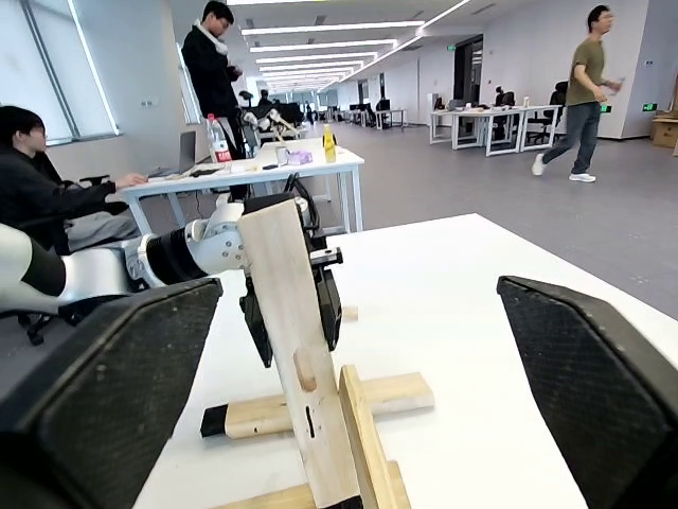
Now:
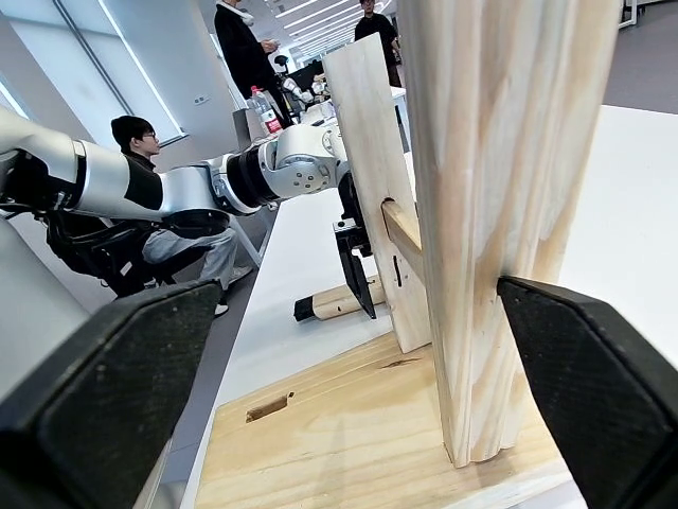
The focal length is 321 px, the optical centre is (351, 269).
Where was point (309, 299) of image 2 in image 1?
[223, 411]
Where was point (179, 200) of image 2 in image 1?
[85, 286]
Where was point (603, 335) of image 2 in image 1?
on the gripper
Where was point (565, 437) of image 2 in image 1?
on the gripper
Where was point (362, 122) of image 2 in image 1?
moved
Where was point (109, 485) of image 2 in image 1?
on the gripper
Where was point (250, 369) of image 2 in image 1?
hidden
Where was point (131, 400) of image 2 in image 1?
on the gripper
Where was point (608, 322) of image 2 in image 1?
on the gripper
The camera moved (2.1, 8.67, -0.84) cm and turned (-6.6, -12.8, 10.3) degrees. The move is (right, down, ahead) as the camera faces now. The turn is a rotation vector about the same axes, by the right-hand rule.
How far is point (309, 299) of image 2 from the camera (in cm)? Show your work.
In image 1: (223, 411)
Lens distortion: small
With the camera's turn undone = (223, 411) rotated by (6.6, 12.8, -10.3) degrees = (325, 375)
Parallax in y = 375 - 299 = 76 px
Pixels from centre = 375 - 269 = 106 px
Depth = (focal length · move down - pixels from centre · move ahead) / parallax = (321 · 8.67 - 106 · (-0.84)) / 76 = (2783.07 - (-89.04)) / 76 = 2872.11 / 76 = 37.8 cm
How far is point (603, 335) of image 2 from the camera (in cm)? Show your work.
In image 1: it moves with the camera, so can't triangulate
Estimated depth ≈ 6.0 cm
